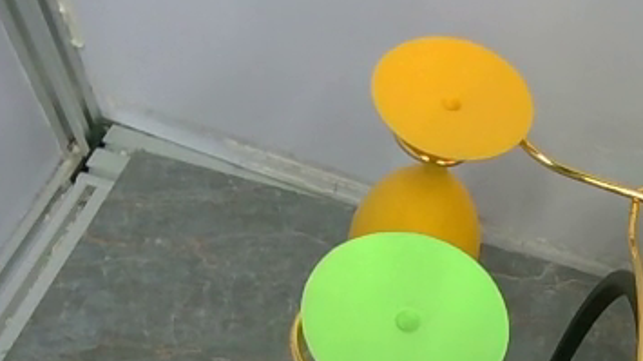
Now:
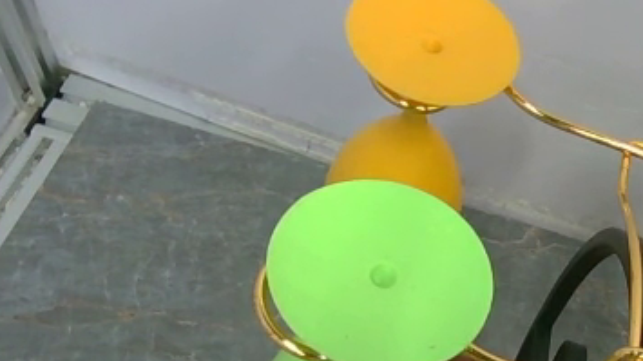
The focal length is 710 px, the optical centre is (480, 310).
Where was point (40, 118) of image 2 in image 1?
[84, 167]
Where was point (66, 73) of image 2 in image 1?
[108, 124]
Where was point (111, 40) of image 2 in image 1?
[151, 93]
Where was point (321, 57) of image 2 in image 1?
[347, 106]
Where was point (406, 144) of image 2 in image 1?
[427, 194]
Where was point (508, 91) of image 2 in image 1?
[522, 144]
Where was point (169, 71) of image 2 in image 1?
[204, 121]
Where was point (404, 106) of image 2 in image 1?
[425, 160]
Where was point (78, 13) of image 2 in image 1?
[121, 69]
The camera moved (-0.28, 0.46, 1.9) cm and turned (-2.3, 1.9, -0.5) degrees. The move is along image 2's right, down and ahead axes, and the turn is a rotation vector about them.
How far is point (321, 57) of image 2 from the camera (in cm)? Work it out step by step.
Same point in image 1: (347, 106)
Lens distortion: small
Without the rotation = (347, 106) rotated by (2.3, -1.9, 0.5) degrees = (323, 72)
Parallax in y = 72 - 57 = 15 px
Pixels from centre = 72 - 310 = -238 px
Depth = (focal length * move down - pixels from centre * move ahead) / parallax = (710 * 0.46 - (-238) * 1.9) / 15 = (326.6 - (-452.2)) / 15 = 778.8 / 15 = 51.9 cm
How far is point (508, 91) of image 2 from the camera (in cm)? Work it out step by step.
Same point in image 1: (522, 144)
Lens distortion: small
Without the rotation = (522, 144) rotated by (2.3, -1.9, 0.5) degrees = (500, 114)
Parallax in y = 114 - 91 = 23 px
Pixels from centre = 114 - 310 = -196 px
Depth = (focal length * move down - pixels from centre * move ahead) / parallax = (710 * 0.46 - (-196) * 1.9) / 23 = (326.6 - (-372.4)) / 23 = 699 / 23 = 30.4 cm
